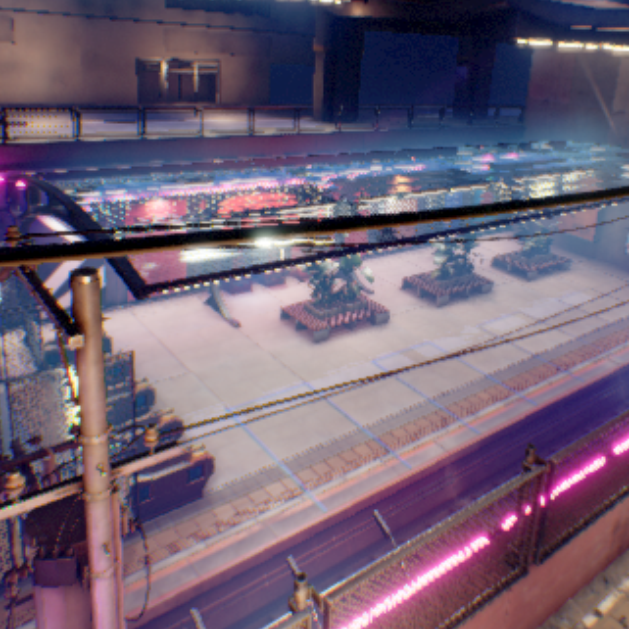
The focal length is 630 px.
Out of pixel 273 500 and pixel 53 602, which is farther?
pixel 273 500

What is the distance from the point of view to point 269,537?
1654 cm

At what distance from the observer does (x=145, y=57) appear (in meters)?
44.4

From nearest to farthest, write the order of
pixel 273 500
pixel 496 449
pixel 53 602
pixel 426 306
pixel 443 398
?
pixel 53 602 → pixel 273 500 → pixel 496 449 → pixel 443 398 → pixel 426 306

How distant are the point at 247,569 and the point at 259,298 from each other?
1504cm

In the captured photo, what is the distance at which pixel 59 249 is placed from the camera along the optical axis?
1393 mm

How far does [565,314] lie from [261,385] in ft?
50.3

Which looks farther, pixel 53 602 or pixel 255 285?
pixel 255 285

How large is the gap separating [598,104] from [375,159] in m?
16.3

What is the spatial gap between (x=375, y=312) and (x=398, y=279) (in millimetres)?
5916

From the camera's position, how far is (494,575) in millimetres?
5799

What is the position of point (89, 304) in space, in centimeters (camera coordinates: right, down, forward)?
(-166, -11, 499)

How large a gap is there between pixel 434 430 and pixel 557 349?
8.55m

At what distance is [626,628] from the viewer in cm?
688

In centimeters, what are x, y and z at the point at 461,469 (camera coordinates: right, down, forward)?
(467, 470, 1993)

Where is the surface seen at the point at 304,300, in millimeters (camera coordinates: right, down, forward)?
(-294, -746, 28039)

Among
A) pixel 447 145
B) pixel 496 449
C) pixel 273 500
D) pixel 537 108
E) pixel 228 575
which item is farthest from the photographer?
pixel 537 108

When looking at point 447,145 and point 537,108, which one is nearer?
point 447,145

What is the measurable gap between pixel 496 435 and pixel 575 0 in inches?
636

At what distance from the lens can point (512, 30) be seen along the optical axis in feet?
92.4

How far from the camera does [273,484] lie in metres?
18.2

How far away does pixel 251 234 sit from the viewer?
158cm

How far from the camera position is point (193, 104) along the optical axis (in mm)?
47425
